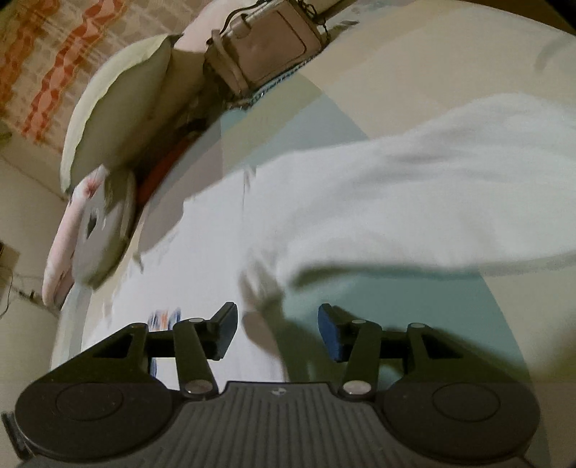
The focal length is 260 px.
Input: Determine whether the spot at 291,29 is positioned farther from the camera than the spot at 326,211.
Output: Yes
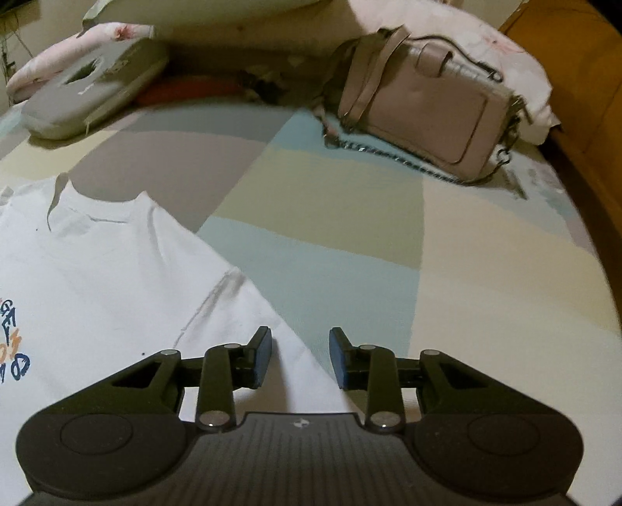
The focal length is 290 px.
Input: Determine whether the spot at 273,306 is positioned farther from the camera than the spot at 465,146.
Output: No
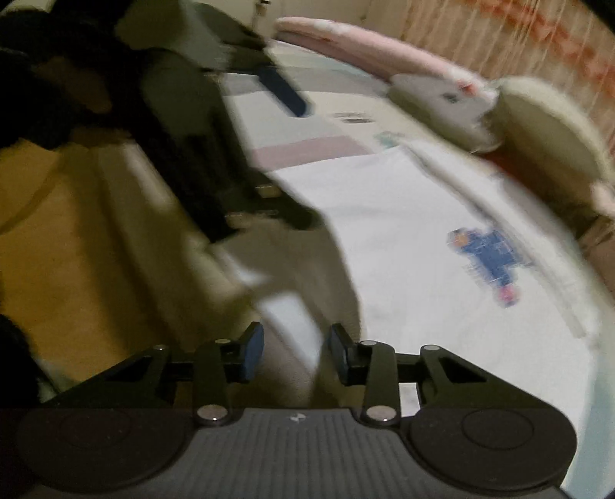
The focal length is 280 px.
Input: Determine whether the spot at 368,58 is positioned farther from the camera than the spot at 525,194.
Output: Yes
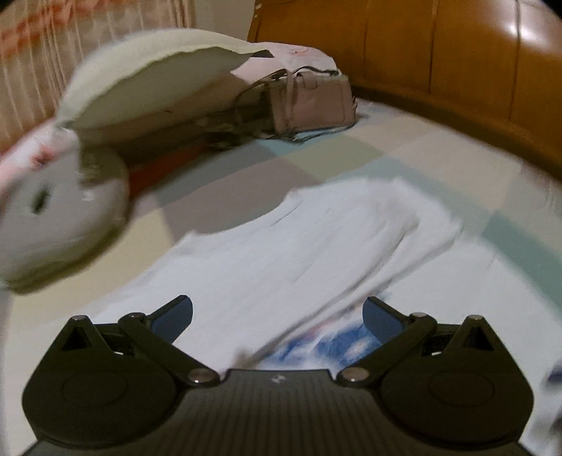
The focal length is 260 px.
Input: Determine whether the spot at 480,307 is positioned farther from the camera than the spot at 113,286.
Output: No
